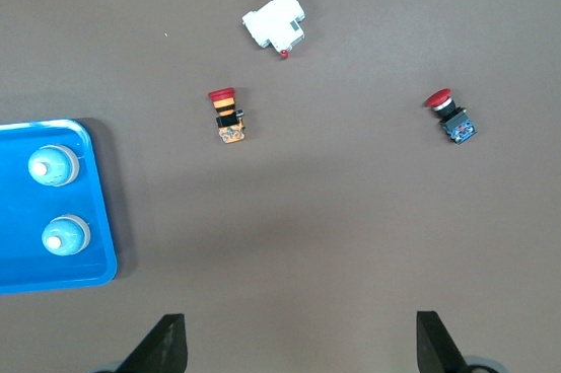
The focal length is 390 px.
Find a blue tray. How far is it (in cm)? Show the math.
Position in the image: (30, 205)
Edge pixels: (46, 120), (59, 288)
Size in the image = √((59 - 46)² + (288 - 120)²) = 169 px
Real size ≈ 26.7 cm
Depth = focal length × real size / size in the image = 390 × 26.7 / 169 = 61.6 cm
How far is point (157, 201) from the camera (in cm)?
61.9
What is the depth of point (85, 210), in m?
0.623
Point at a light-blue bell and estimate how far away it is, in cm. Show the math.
Position in the image: (53, 164)
Edge pixels: (53, 145), (53, 185)
Size in the image = 185 - 145 = 40 px
Real size ≈ 6.1 cm
Depth = focal length × real size / size in the image = 390 × 6.1 / 40 = 59.5 cm
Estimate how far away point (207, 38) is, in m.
0.572
